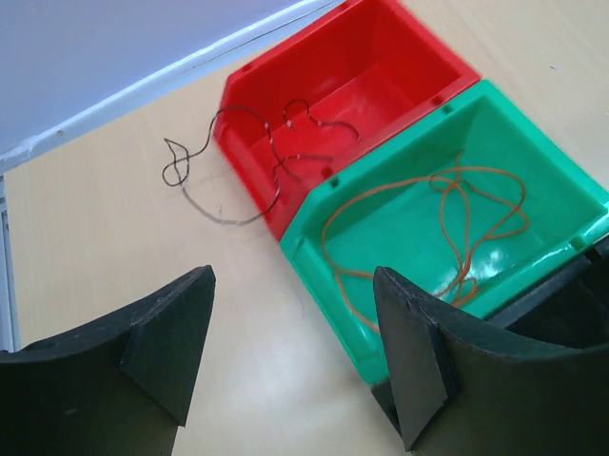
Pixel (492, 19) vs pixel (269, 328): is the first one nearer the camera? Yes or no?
No
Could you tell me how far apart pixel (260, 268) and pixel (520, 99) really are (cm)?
I'd say 27.1 centimeters.
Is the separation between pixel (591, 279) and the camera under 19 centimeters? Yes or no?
No
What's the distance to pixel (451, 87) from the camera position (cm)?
Somewhere near 26.0 centimeters.
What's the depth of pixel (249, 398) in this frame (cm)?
I'd estimate 28.9 centimeters.
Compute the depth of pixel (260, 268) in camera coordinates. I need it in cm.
32.0 centimeters or so.
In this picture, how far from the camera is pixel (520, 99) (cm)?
I'd say 32.3 centimeters.
